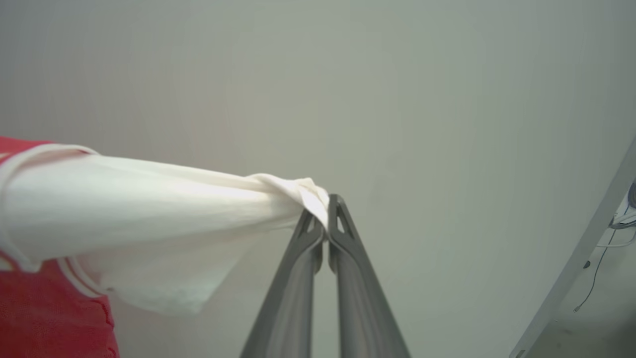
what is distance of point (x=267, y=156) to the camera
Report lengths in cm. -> Estimated at 23.6 centimeters.
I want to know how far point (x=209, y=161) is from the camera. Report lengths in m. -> It's 0.237 meters away.
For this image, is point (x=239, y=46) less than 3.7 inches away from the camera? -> No
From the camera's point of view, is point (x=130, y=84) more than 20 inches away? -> No
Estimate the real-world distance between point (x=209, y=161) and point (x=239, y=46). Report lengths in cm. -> Somewhere around 10.8 centimeters.
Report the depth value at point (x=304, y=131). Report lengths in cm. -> It's roughly 22.8 centimeters from the lens.
